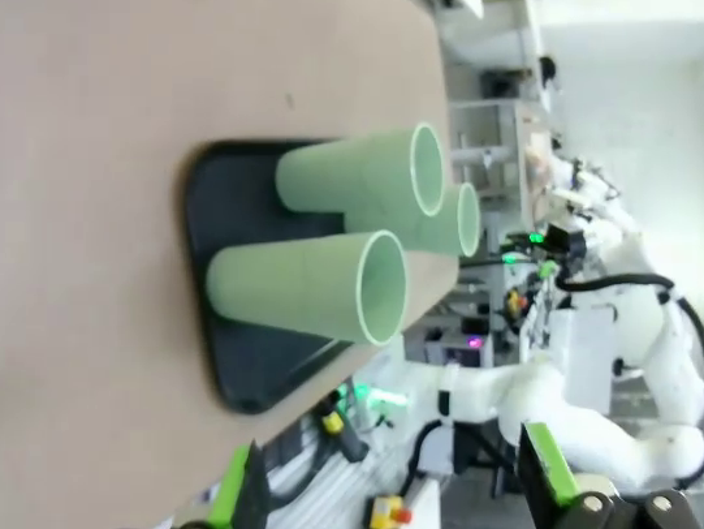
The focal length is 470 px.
Measured from the camera, the surface at column 417, row 300 is 3 ft away.
The distance between the camera and the surface at column 661, row 189 comes out to 12 ft.
The camera is separated from the surface at column 596, row 99 by 13 ft.
In this image, the depth of the surface at column 591, row 390 is roughly 7 ft.
Measured from the camera, the surface at column 622, row 340 is 11 ft away.
